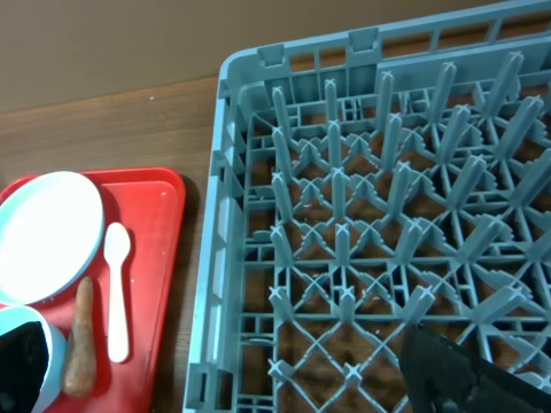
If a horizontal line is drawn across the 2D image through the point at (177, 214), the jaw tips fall below it.
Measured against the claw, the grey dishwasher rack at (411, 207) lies right.
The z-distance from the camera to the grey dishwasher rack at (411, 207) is 373 mm.
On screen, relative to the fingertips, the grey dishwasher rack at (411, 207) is higher.
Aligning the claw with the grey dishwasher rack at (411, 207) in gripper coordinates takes 187 mm to the right and 85 mm down.
